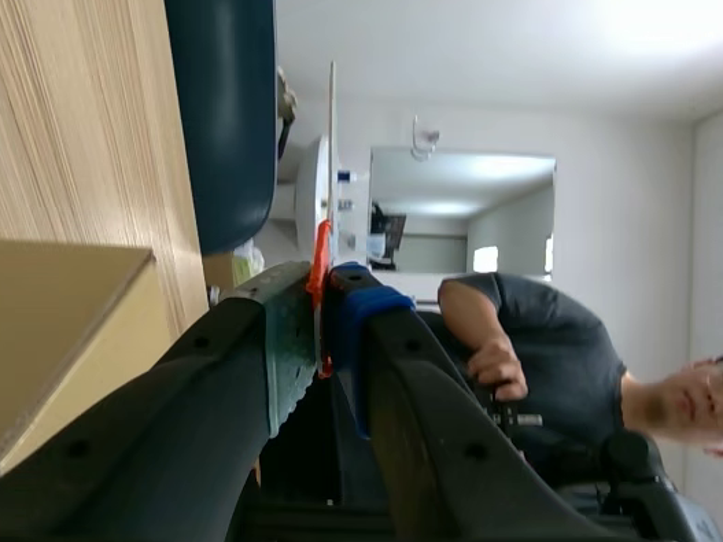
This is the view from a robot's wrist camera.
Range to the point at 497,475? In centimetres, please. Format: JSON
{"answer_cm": 6.3}
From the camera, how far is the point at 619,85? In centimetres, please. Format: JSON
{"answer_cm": 231.1}
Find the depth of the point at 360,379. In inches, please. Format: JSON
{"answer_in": 4.2}
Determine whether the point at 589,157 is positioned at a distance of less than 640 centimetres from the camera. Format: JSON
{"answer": true}
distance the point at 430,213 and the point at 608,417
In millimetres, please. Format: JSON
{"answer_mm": 1948}
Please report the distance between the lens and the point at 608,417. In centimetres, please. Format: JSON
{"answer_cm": 104.1}
